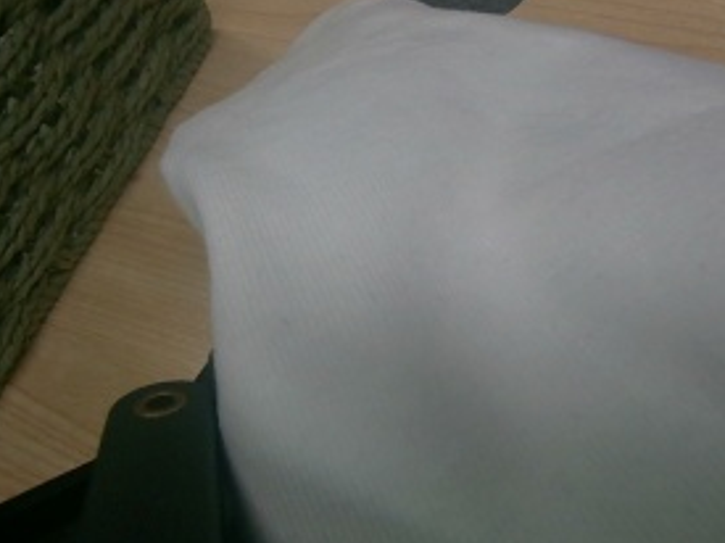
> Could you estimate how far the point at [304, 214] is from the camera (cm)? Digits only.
8.3
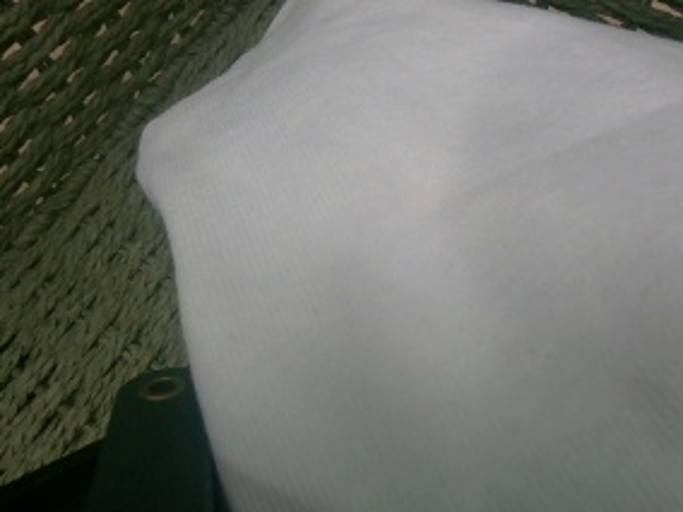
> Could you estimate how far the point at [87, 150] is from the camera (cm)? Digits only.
18.2
